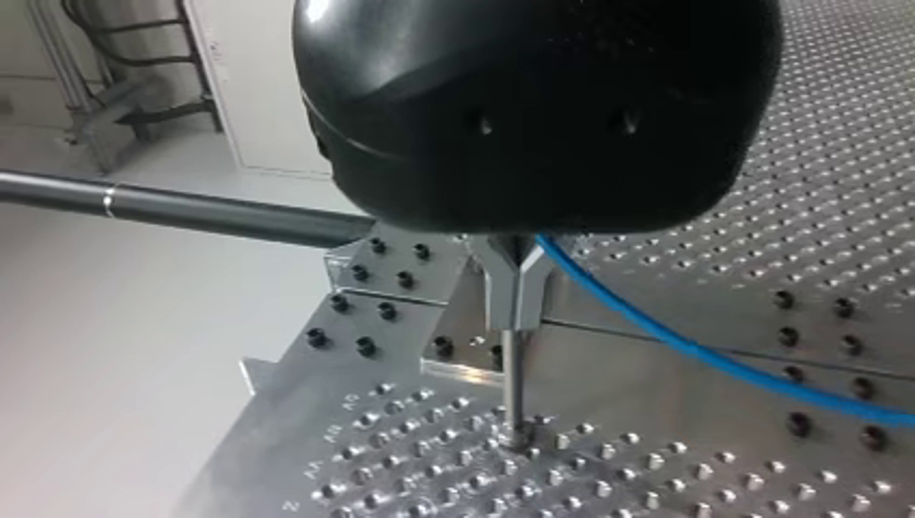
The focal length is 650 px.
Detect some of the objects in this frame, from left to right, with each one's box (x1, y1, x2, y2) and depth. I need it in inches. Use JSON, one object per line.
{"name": "black tube", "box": [0, 171, 373, 248], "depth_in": 21.1}
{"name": "black screw", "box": [306, 328, 328, 347], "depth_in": 13.9}
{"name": "black screw", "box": [356, 337, 378, 358], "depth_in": 13.6}
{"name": "black screw", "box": [434, 337, 453, 358], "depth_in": 13.2}
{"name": "black screw", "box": [490, 345, 503, 371], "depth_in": 13.2}
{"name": "metal plate", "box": [546, 0, 915, 376], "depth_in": 15.7}
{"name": "black screw", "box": [777, 328, 801, 347], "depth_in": 13.3}
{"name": "black screw", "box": [786, 412, 814, 438], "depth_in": 11.5}
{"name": "black screw", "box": [833, 298, 855, 319], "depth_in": 13.8}
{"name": "black screw", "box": [842, 335, 863, 356], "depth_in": 13.0}
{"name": "black screw", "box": [850, 378, 876, 401], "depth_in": 12.2}
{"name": "black screw", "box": [859, 425, 889, 451], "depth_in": 11.2}

